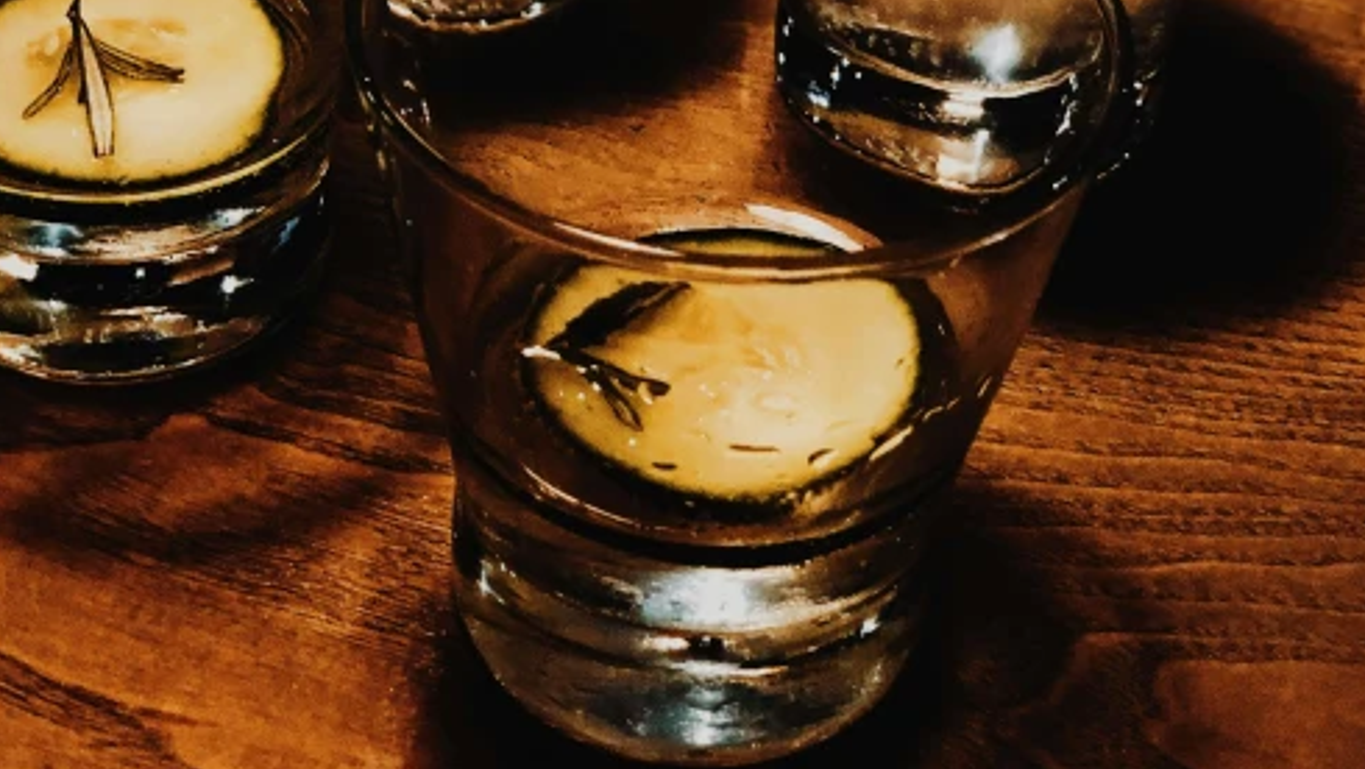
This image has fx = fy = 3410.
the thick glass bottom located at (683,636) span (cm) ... 4.9
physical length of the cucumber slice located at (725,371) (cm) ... 4.3
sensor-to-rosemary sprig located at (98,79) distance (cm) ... 41.9
